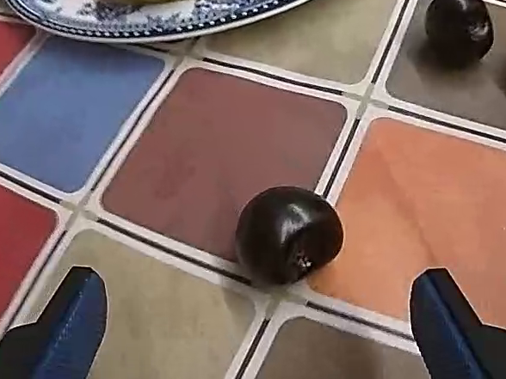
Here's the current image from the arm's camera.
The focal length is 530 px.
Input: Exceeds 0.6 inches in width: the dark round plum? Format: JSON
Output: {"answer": true}
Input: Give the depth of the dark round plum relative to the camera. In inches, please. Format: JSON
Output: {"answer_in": 5.4}
